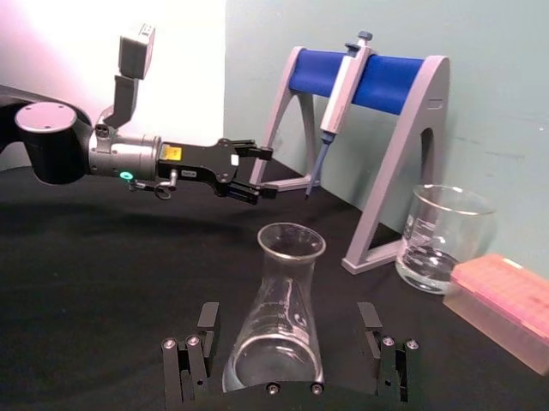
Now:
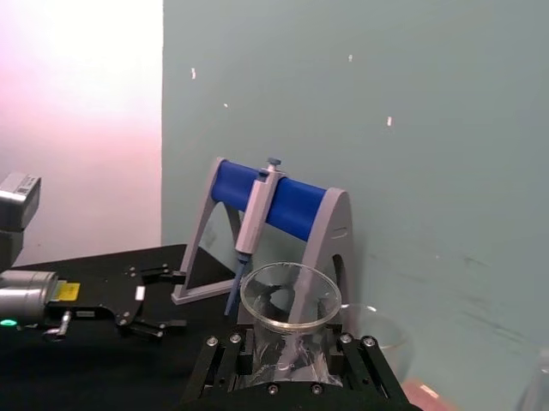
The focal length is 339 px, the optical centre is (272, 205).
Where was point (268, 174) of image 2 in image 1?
[358, 48]
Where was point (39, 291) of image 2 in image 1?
[151, 149]
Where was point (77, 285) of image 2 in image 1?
[179, 149]
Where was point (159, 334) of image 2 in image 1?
[256, 193]
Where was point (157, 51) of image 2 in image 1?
out of view
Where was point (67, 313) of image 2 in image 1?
[174, 171]
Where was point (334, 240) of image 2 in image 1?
[429, 111]
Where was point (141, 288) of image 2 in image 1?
[235, 156]
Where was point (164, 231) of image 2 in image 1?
hidden
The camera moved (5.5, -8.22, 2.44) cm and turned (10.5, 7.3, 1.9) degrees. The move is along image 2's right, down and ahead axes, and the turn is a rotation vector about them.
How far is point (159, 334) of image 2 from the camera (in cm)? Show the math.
Same point in image 1: (256, 193)
Lens distortion: small
Without the rotation = (256, 193) rotated by (-10.5, -7.3, -1.9) degrees = (212, 257)
Disparity in y = 257 - 334 = -77 px
Pixels from centre = 257 - 205 = 52 px
Depth = (focal length * move down - pixels from centre * move ahead) / disparity = (339 * (-8.22) - 52 * 2.44) / (-77) = (-2786.58 - 126.88) / (-77) = -2913.46 / (-77) = 37.8 cm
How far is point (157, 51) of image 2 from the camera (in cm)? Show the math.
Same point in image 1: out of view, so can't triangulate
Depth by eye ≈ 101.0 cm
